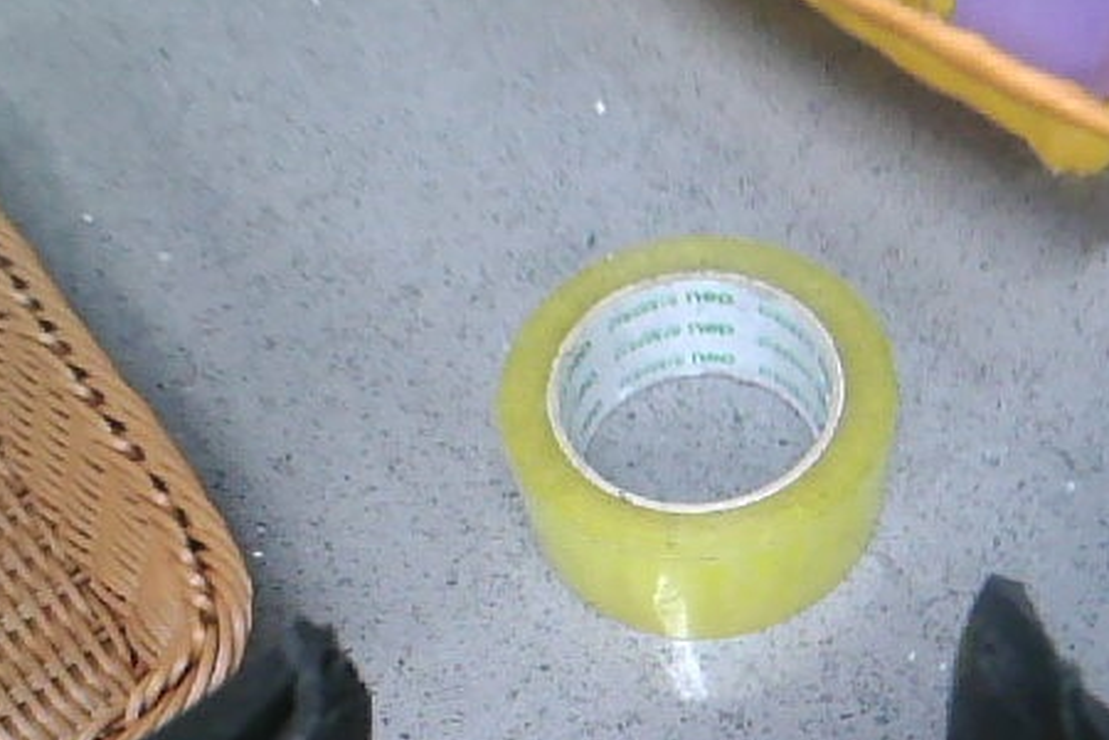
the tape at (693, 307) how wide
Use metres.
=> 0.105 metres
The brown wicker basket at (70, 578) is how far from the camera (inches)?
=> 13.7 inches
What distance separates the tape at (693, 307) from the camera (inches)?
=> 14.4 inches
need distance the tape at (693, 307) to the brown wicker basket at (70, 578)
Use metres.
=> 0.196 metres
